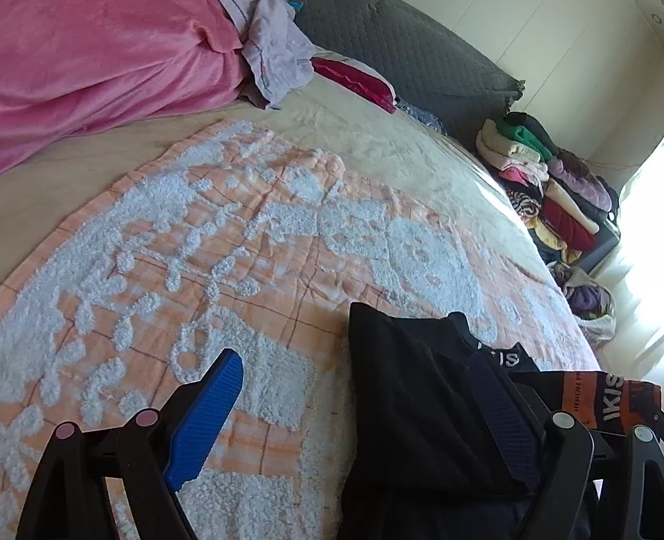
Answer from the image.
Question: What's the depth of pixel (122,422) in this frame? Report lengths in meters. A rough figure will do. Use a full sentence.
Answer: Pixel (122,422) has a depth from the camera of 0.15 meters.

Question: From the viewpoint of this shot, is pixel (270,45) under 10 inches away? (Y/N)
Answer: N

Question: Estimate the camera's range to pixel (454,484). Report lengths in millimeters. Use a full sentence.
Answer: The distance between the lens and pixel (454,484) is 187 millimeters.

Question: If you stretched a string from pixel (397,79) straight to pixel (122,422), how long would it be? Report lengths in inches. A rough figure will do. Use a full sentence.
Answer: Pixel (397,79) and pixel (122,422) sit about 78 inches from each other.

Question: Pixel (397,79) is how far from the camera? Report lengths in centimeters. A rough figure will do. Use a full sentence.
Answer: Seen from the camera, pixel (397,79) lies at a depth of 163 centimeters.

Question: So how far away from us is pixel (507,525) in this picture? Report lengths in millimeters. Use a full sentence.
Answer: From the lens, pixel (507,525) is about 180 millimeters away.

